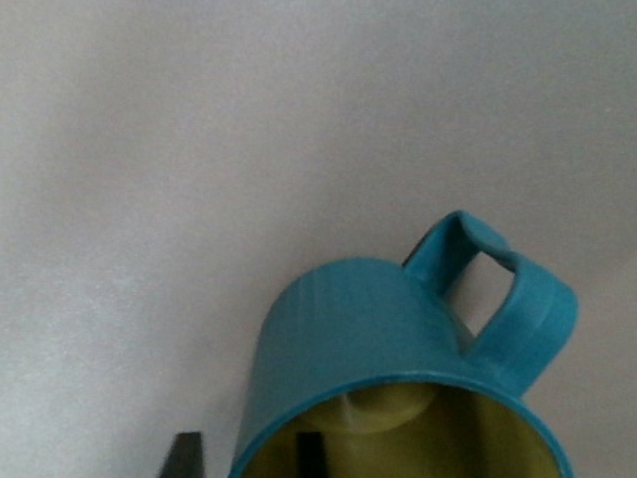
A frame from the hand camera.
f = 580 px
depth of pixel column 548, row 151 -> 20.5 cm
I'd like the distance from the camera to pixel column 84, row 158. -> 19.9 cm
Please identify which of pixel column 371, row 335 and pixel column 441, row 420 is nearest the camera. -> pixel column 371, row 335
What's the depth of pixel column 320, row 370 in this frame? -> 13.0 cm
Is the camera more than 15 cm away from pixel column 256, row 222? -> yes
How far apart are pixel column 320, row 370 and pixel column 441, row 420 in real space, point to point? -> 9.2 cm
